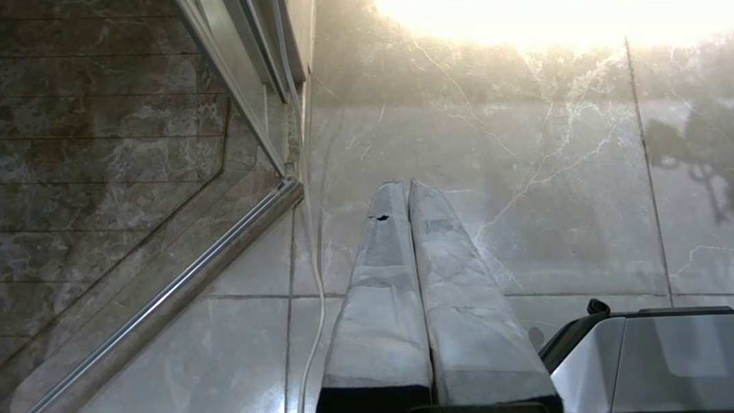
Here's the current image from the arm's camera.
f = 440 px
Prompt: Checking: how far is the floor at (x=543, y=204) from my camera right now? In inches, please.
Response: Approximately 27.9 in

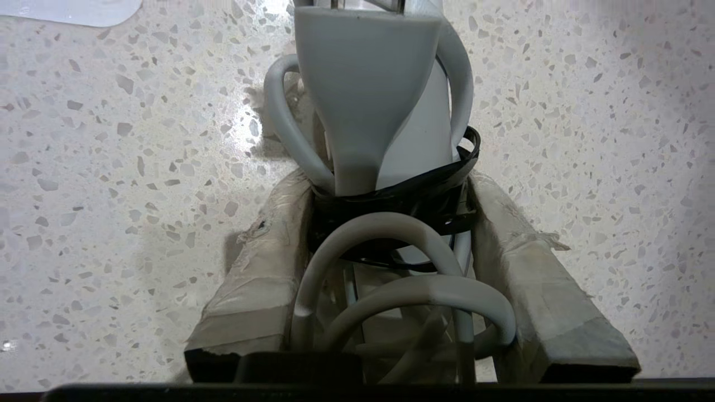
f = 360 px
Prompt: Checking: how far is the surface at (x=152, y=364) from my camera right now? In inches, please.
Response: Approximately 5.4 in

